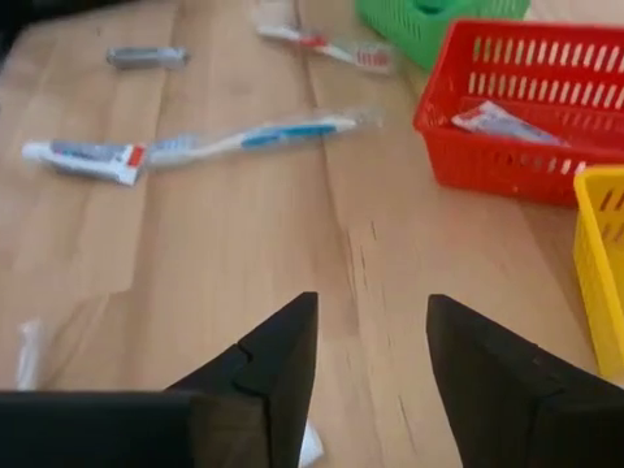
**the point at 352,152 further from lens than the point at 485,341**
Yes

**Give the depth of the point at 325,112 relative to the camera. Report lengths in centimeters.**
~33.7 centimeters

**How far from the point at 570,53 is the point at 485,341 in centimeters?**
~26.6 centimeters

